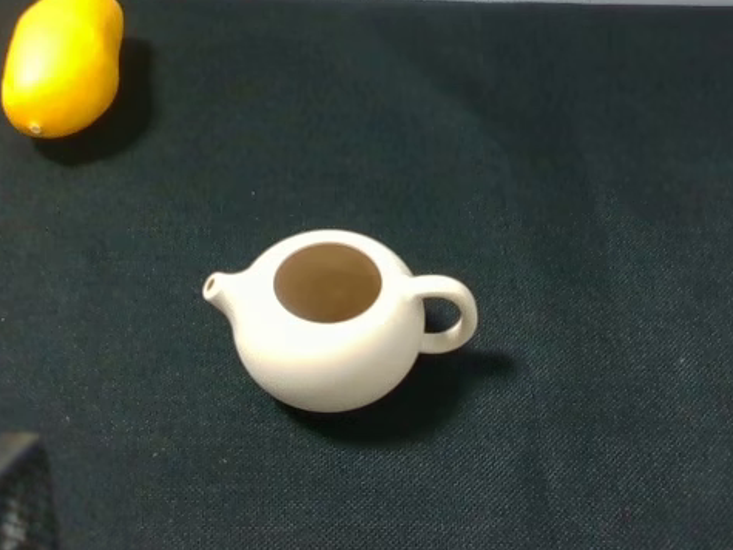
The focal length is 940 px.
more distant of the point at [676, 47] / the point at [383, 311]: the point at [676, 47]
the point at [452, 39] distance to camera: 0.631 meters
farther of the point at [335, 360] and the point at [135, 234]: the point at [135, 234]
the point at [375, 138] camera depth: 0.566 meters
depth reading for the point at [534, 518]: 0.412 meters
